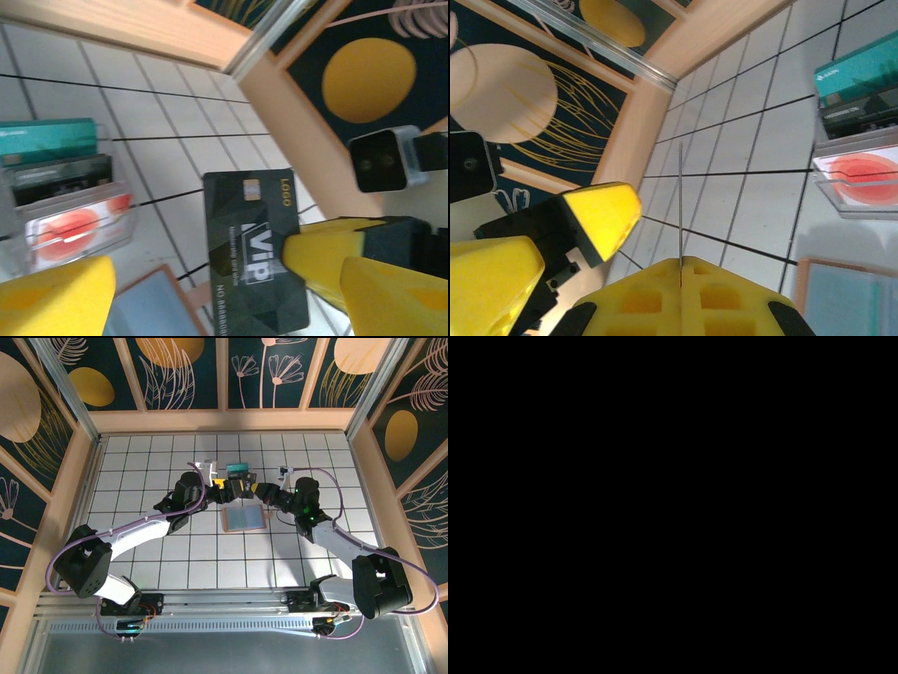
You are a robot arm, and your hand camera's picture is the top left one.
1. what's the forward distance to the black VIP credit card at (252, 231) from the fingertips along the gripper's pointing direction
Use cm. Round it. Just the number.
5
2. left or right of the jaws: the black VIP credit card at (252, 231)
right
